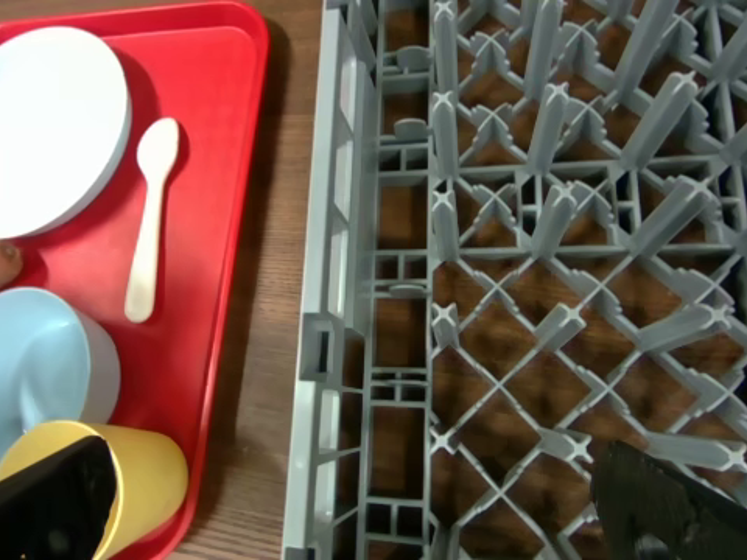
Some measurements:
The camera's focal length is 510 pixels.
### from the fingertips to the yellow plastic cup, what's the x, y, z offset in centimetres? axes are x right, y down, z forward.
(-11.3, 6.6, 18.4)

